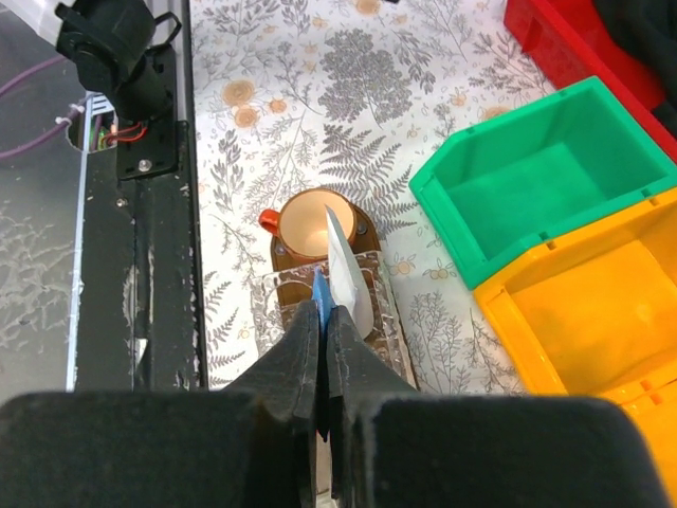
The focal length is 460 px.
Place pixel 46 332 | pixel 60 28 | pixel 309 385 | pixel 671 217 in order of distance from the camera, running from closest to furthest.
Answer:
1. pixel 309 385
2. pixel 671 217
3. pixel 60 28
4. pixel 46 332

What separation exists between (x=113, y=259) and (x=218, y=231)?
112 millimetres

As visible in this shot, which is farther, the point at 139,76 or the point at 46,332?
the point at 139,76

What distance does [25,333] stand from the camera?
1.453ft

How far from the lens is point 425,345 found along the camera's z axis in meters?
0.405

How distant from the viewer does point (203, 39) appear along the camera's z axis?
0.590 m

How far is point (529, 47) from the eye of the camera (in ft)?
1.668

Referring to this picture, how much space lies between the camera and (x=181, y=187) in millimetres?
497

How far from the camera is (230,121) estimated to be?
1.738 feet

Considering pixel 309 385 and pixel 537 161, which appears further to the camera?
pixel 537 161

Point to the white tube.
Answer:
(346,277)

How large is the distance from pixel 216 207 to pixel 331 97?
18.4cm

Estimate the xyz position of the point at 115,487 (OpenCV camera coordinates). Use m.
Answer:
(-0.015, 0.016, 0.030)

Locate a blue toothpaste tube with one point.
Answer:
(319, 289)

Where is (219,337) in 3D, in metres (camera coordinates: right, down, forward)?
(-0.112, 0.078, 0.426)

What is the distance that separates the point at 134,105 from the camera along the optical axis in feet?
1.638

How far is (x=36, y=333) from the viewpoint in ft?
1.450

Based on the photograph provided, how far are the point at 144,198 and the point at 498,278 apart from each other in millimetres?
374

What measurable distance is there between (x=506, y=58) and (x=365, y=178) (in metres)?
0.222
